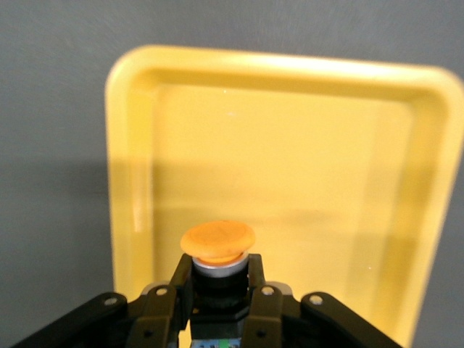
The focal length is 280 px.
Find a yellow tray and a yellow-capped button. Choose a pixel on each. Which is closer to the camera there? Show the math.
Yellow tray: at (332, 155), depth ≈ 24.2 cm
Yellow-capped button: at (214, 242), depth ≈ 14.0 cm
Depths: 14.0 < 24.2
Answer: yellow-capped button
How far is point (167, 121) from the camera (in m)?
0.234
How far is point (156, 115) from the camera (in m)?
0.230
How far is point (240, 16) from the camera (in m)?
0.217
